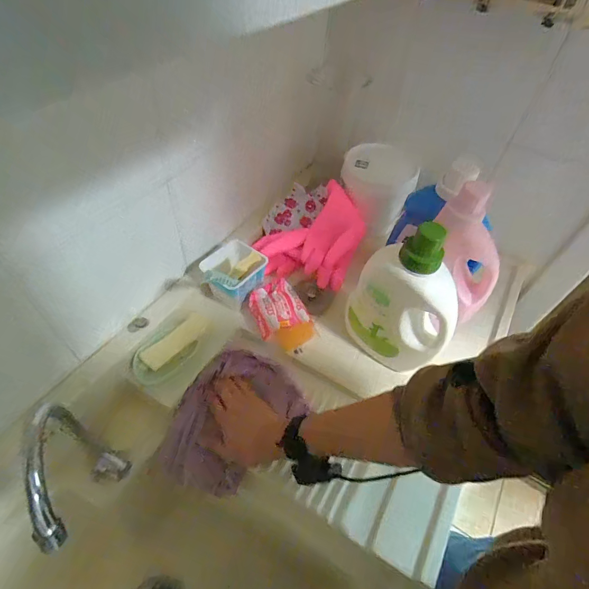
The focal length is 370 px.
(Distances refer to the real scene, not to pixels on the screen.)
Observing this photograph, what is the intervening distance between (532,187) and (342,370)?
1.785ft

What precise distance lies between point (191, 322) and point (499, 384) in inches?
20.39

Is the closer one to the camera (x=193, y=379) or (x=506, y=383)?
(x=506, y=383)

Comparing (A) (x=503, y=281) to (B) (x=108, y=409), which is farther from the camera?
(A) (x=503, y=281)

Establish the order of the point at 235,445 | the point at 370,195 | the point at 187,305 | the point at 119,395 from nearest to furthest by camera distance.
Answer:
1. the point at 235,445
2. the point at 119,395
3. the point at 187,305
4. the point at 370,195

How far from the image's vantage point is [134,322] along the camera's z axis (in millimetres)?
642

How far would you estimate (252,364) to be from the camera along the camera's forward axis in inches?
25.75

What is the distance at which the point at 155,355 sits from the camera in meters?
0.620

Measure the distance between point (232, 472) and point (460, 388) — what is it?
15.01 inches

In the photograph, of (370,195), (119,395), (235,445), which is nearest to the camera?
(235,445)

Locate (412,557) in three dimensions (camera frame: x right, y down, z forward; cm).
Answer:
(15.6, 34.7, 48.4)

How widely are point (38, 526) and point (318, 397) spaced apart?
401 mm

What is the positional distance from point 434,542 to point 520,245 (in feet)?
2.162

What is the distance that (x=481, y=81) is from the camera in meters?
0.707

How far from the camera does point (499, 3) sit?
55.7cm

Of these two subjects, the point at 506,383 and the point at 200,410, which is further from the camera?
the point at 200,410

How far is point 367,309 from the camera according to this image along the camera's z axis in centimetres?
59.9

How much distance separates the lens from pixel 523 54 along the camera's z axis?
632mm

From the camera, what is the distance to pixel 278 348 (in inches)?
26.46

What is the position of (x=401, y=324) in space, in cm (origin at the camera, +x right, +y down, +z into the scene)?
(16.8, 4.8, 57.8)

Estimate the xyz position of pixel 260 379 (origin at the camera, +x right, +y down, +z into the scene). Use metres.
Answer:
(-0.059, 0.148, 0.639)

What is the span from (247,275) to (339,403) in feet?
0.907

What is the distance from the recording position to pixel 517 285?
2.905ft
